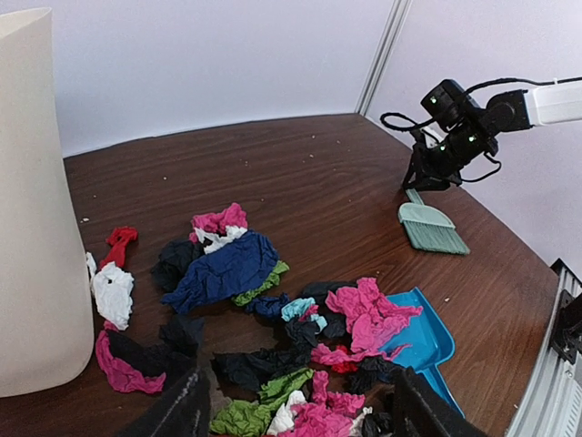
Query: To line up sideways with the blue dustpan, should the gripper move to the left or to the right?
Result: right
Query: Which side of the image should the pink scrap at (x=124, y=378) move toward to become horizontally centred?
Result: right
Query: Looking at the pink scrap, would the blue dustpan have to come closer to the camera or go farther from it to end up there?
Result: closer
